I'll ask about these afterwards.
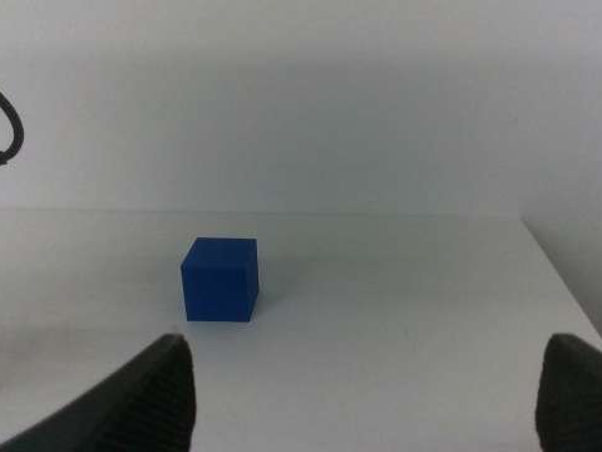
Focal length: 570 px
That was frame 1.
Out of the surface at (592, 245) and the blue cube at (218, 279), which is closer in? the blue cube at (218, 279)
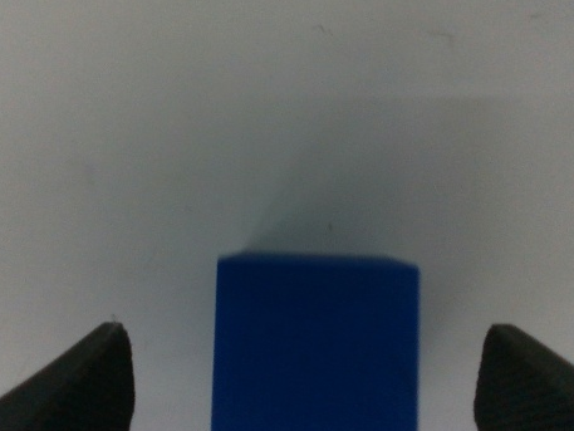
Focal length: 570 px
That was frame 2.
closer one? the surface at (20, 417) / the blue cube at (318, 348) the surface at (20, 417)
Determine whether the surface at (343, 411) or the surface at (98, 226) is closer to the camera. the surface at (343, 411)
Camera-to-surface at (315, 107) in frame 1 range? 60.7 cm
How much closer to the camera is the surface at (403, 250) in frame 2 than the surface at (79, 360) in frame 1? 23.7 cm
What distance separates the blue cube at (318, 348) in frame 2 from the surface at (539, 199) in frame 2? 9.6 cm
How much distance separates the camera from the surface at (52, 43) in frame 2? 18.9 cm
